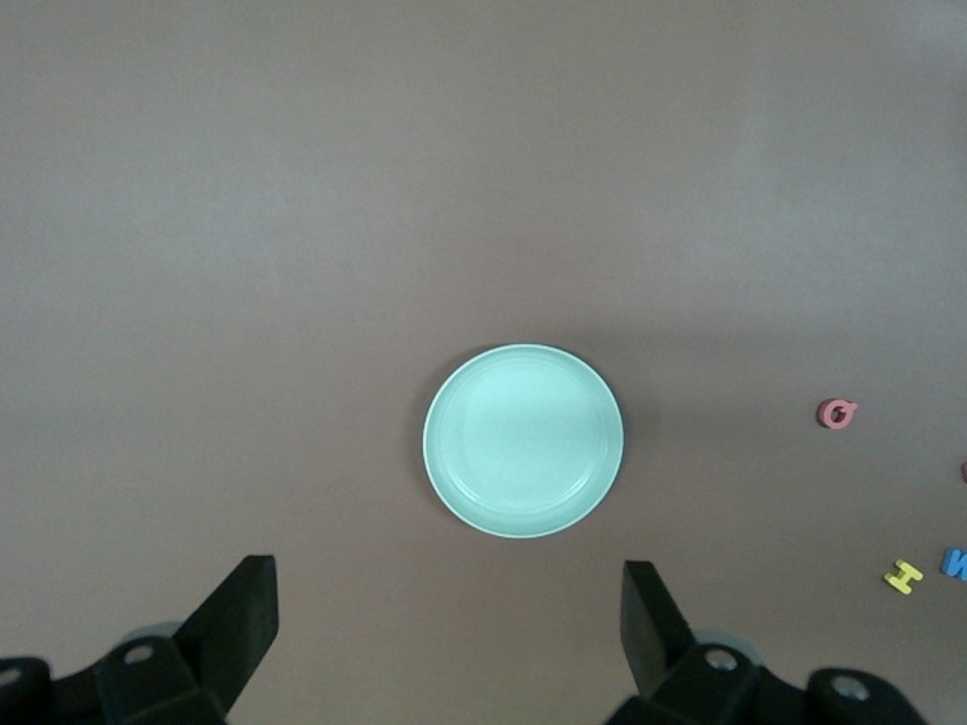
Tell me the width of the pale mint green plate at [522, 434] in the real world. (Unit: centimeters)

20

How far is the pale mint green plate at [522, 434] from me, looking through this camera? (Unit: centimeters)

60

